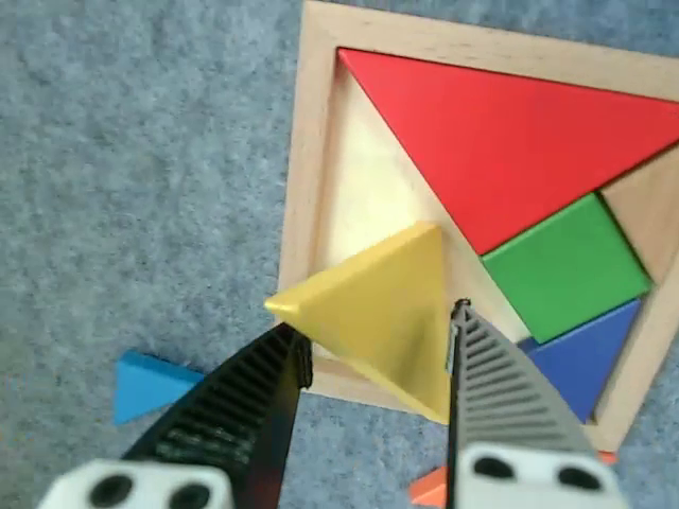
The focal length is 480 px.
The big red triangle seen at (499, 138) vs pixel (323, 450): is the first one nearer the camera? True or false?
true
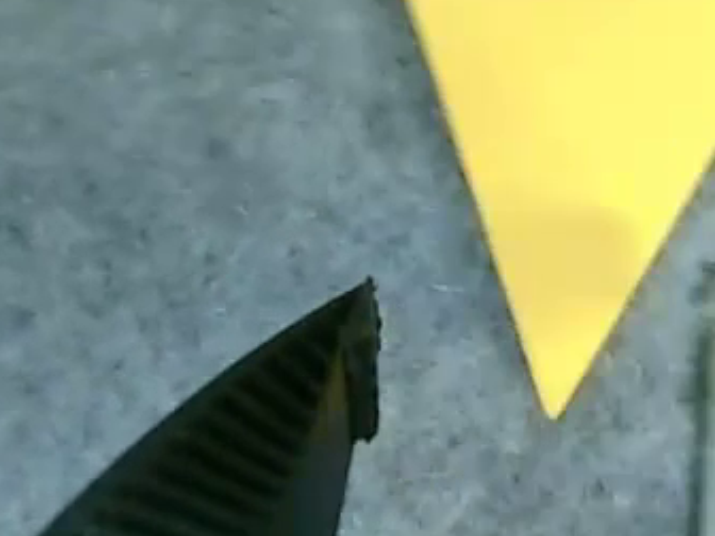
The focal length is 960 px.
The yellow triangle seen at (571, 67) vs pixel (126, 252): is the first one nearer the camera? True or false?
true
